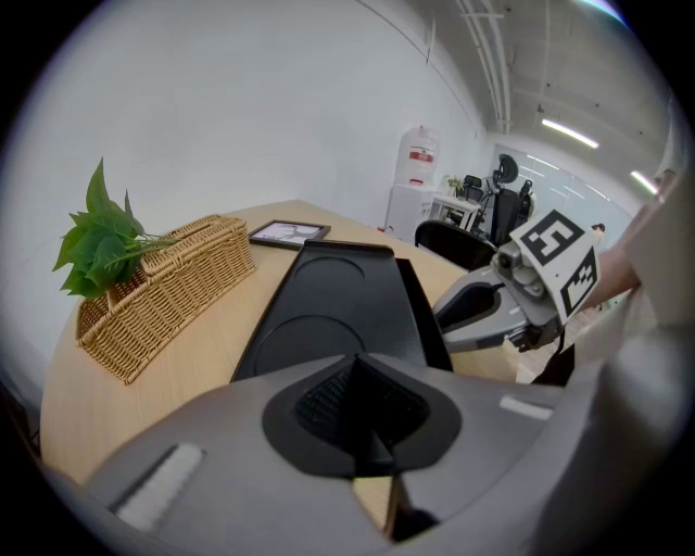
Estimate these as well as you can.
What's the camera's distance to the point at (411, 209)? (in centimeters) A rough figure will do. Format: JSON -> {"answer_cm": 119}
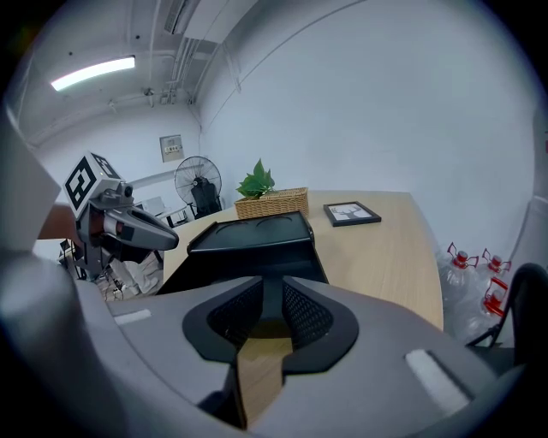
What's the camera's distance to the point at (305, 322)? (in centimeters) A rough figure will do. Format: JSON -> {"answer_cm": 7}
